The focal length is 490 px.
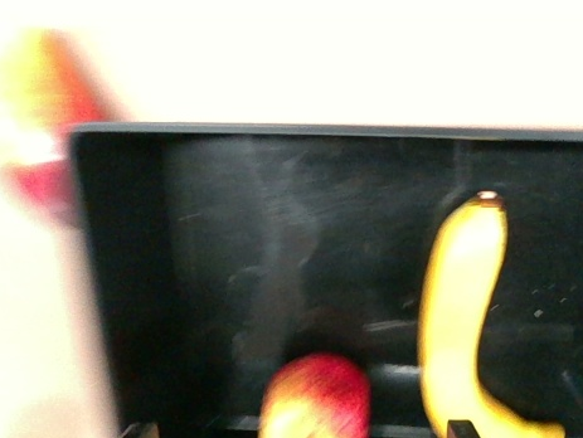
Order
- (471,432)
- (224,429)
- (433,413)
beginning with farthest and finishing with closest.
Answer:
1. (224,429)
2. (433,413)
3. (471,432)

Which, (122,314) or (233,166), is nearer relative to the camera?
(122,314)

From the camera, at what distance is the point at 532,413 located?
0.320m

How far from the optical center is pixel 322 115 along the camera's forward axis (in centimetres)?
28.8

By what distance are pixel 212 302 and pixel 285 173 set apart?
105 mm

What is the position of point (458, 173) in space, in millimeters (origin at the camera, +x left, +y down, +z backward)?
(-99, -27, -283)

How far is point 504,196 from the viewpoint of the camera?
0.925 ft

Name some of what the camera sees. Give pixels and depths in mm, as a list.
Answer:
- box floor [270, 256]: 319 mm
- banana [469, 331]: 277 mm
- apple [314, 422]: 282 mm

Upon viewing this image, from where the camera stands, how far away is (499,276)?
0.972 feet

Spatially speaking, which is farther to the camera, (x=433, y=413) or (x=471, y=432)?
(x=433, y=413)

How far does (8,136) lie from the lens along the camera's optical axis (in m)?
0.265

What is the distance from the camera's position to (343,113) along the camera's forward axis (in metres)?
0.286

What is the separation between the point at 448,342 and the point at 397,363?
0.057 metres

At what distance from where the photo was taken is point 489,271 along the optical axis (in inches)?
10.47

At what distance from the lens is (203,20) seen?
284 mm

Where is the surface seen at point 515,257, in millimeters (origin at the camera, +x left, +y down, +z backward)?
(-140, 24, -291)

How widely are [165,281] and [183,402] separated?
90 millimetres

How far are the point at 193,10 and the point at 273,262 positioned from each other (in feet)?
0.507
